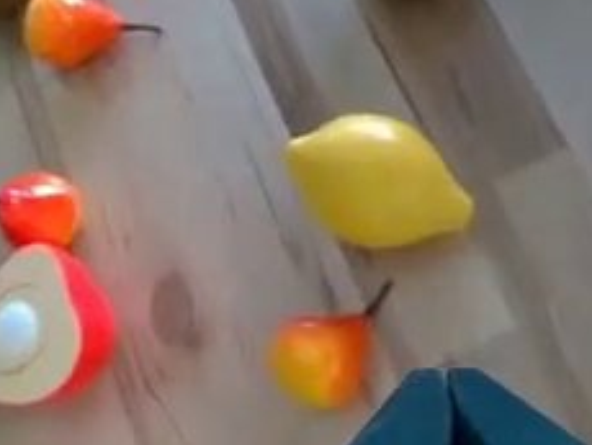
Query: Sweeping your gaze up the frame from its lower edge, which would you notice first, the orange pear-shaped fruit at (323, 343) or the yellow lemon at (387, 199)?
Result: the orange pear-shaped fruit
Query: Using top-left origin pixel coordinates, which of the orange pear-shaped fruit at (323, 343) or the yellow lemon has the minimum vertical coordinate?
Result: the yellow lemon
